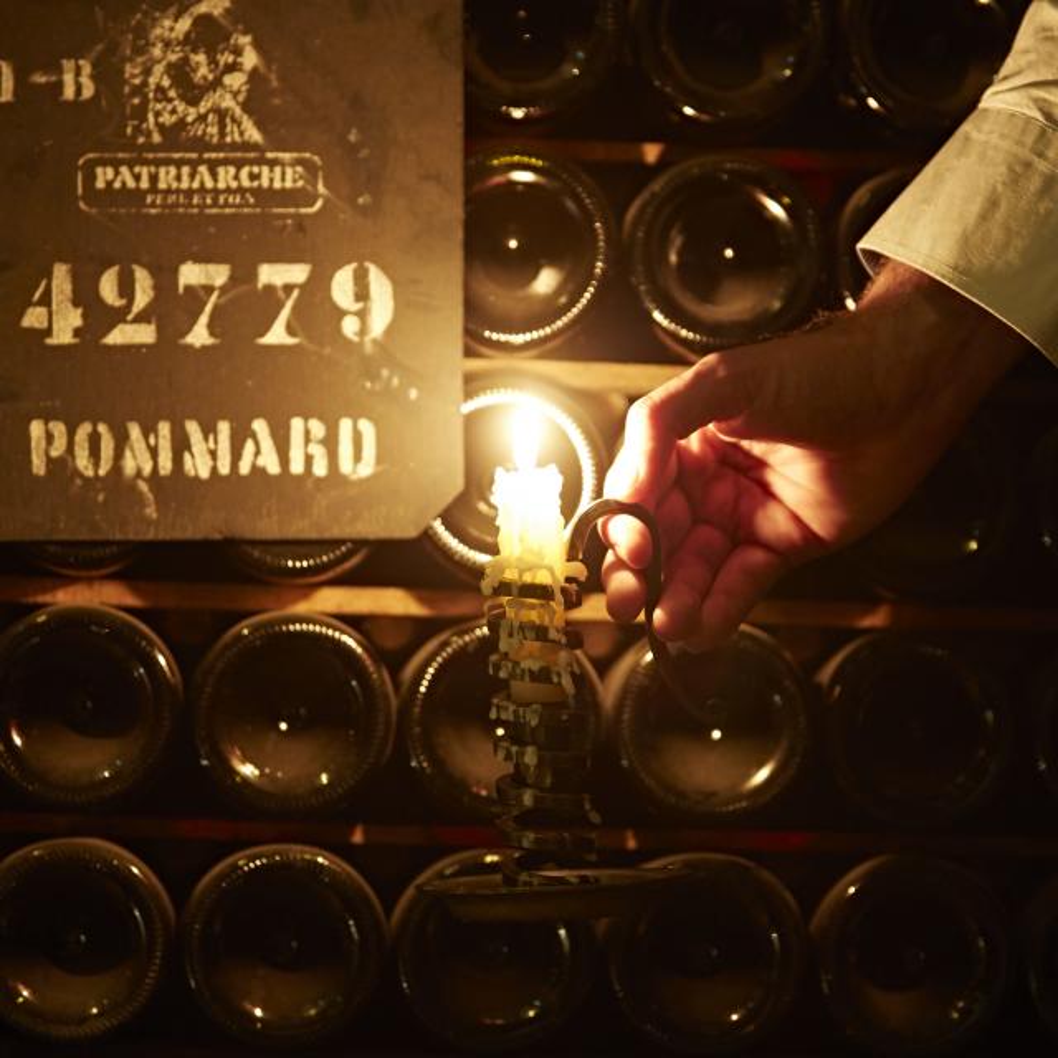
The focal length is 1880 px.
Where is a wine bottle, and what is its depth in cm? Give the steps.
Pixel: (714, 733)
Edge pixels: (607, 738), (807, 716)
Apparent size = √((807 - 607)² + (738 - 716)²) = 201 px
Physical size ≈ 8.2 cm
Distance from the camera = focal length × physical size / apparent size = 1880 × 8.2 / 201 = 76.7 cm
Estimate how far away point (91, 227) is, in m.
0.742
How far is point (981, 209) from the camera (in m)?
0.568
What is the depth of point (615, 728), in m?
0.752
